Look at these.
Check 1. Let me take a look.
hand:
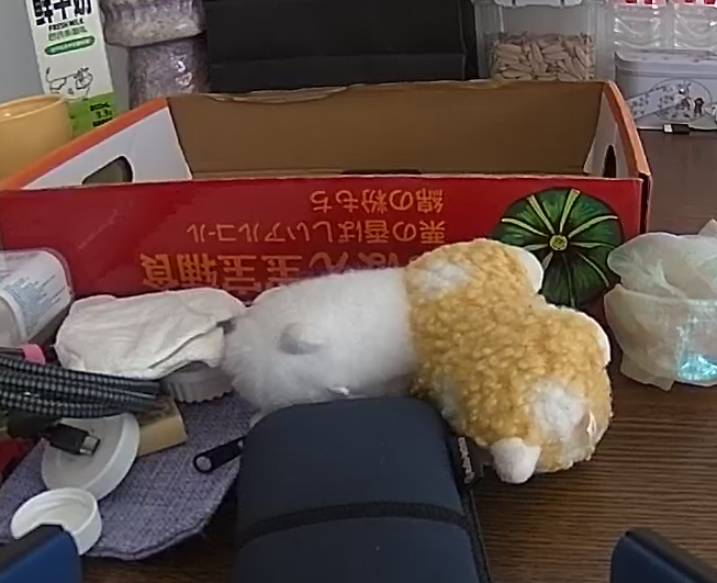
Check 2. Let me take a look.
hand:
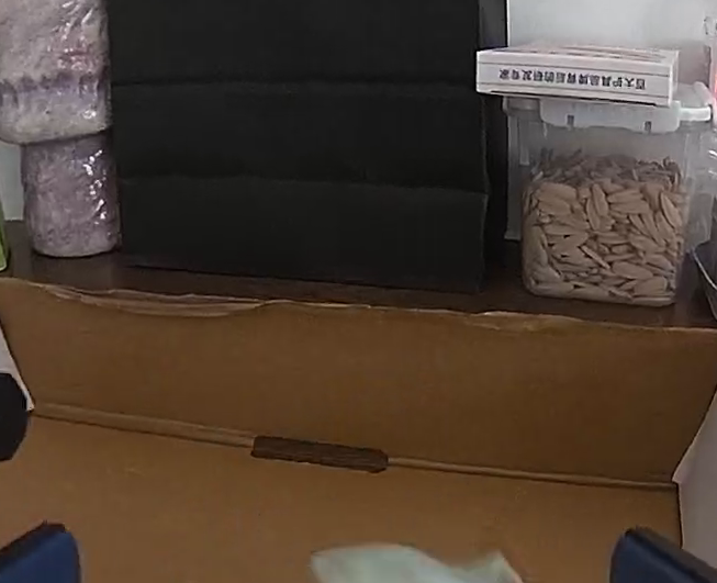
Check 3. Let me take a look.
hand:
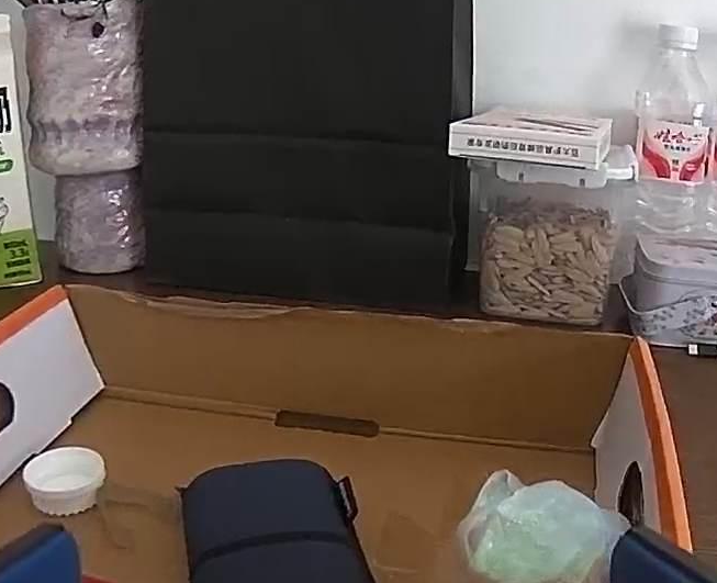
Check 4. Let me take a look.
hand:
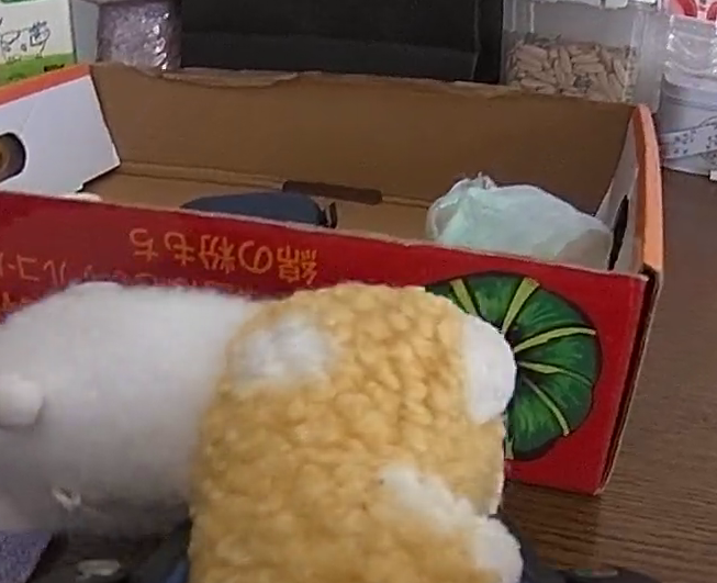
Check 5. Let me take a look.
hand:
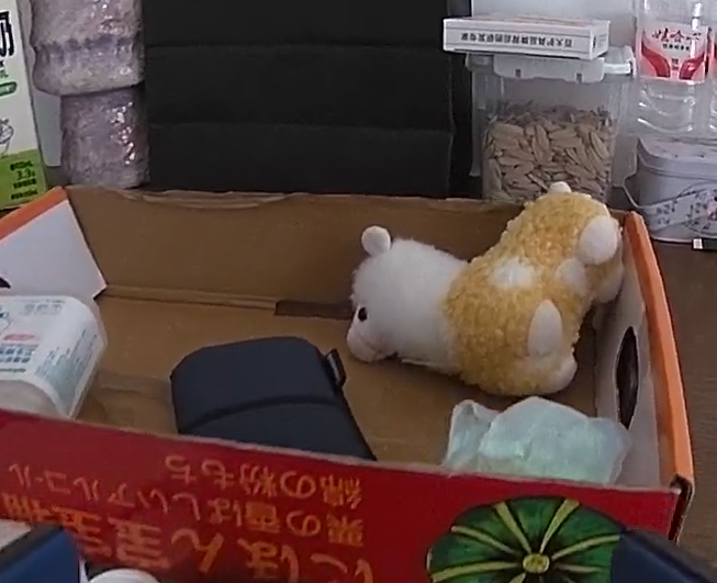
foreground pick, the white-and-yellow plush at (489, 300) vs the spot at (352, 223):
The white-and-yellow plush at (489, 300).
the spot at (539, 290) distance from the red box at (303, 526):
16 cm.
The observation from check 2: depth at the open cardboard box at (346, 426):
33 cm.
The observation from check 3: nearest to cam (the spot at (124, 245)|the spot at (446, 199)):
The spot at (446, 199).
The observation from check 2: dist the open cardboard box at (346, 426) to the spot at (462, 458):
5 cm.
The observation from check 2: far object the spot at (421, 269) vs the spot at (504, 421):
The spot at (421, 269).
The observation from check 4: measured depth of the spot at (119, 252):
24 cm.
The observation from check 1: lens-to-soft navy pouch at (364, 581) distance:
19 cm.
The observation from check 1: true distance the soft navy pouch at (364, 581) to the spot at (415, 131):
42 cm.
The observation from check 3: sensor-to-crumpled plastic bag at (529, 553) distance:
27 cm.
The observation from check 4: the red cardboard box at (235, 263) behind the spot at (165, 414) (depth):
9 cm.
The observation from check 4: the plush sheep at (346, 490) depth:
11 cm.
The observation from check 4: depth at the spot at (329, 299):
14 cm.
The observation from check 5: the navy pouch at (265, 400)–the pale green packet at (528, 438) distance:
11 cm.
